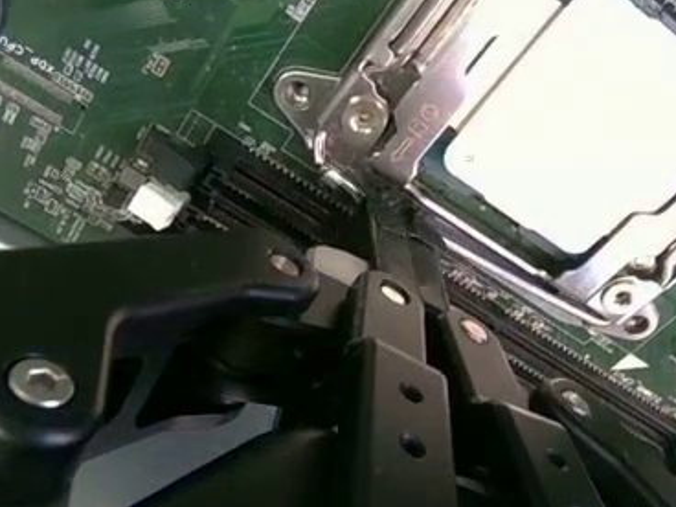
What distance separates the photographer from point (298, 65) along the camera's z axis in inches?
5.57

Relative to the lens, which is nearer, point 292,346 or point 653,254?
point 292,346

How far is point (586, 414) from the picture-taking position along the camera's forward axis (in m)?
0.12

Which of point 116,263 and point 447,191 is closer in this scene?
point 116,263

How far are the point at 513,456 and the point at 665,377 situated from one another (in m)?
0.10

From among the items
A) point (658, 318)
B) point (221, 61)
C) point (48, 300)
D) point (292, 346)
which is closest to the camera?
point (48, 300)

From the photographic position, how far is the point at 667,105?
133 millimetres

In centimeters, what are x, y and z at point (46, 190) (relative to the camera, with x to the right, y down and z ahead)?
(-6.4, -1.4, 15.9)

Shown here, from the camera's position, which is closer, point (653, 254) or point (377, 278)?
point (377, 278)

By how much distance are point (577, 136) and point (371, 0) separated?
1.80 inches

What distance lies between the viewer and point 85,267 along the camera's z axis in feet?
0.29

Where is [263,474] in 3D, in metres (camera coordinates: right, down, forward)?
(-0.008, 0.024, 0.077)

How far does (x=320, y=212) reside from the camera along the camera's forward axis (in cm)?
15.6

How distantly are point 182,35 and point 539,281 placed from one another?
91 millimetres

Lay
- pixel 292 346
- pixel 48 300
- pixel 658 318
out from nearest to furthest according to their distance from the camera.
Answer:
pixel 48 300
pixel 292 346
pixel 658 318

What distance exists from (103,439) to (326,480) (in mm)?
30

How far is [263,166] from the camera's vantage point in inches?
5.91

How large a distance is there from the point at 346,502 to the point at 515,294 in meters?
0.10

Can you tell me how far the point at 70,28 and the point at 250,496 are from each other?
104mm

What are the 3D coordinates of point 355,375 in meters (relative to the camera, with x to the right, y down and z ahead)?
(0.002, 0.016, 0.092)

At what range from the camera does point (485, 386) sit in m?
0.11

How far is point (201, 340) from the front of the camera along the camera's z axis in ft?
0.34

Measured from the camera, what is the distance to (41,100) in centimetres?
14.8
